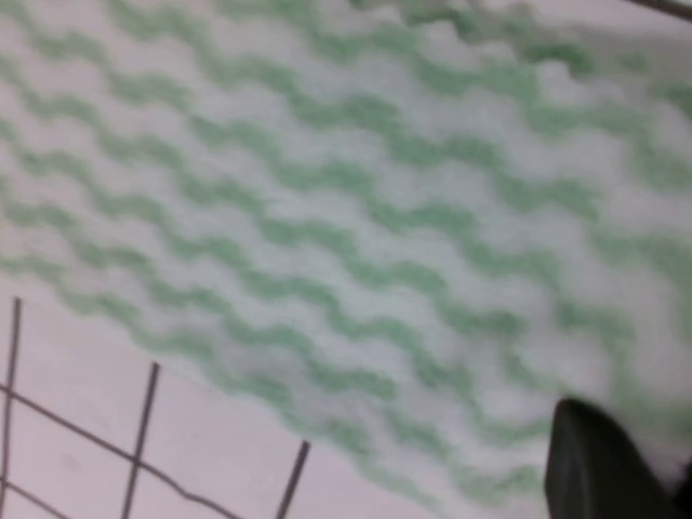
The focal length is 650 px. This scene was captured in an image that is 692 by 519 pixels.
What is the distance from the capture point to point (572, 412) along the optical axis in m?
0.117

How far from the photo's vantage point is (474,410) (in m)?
0.150

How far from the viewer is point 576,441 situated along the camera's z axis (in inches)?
4.11

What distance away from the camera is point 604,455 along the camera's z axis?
97 mm

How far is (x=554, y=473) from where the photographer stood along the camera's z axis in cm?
11.5

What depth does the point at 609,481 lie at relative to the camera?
0.297ft

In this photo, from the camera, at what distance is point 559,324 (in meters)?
0.137

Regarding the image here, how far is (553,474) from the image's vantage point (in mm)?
116

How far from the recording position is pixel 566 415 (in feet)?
0.375
